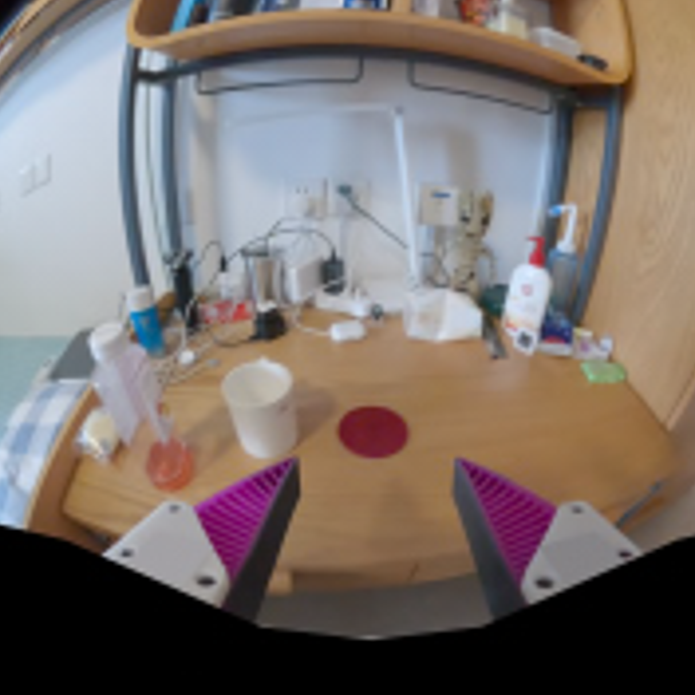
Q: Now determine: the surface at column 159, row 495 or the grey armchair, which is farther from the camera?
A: Can't see any grey armchair.
Q: Measure the surface at column 329, row 321 to the surface at column 124, row 420, straight line.
A: 16.8 inches.
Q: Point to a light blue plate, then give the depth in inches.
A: Can't see any light blue plate.
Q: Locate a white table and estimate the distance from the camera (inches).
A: White table not visible.
Q: For this image, determine the depth of the flat dark-red disc.
A: 16.3 inches.
